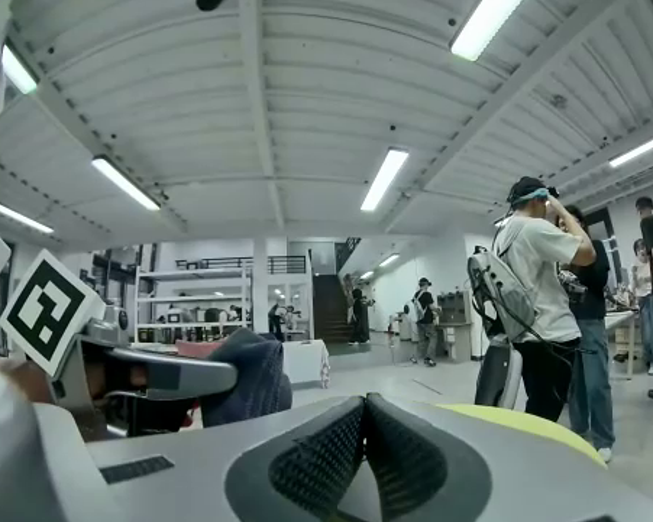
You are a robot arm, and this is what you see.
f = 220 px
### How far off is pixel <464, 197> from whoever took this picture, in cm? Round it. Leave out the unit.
334

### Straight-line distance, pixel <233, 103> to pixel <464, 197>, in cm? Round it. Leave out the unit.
361

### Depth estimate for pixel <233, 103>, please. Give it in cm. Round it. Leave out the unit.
192

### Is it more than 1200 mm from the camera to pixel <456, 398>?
Yep.

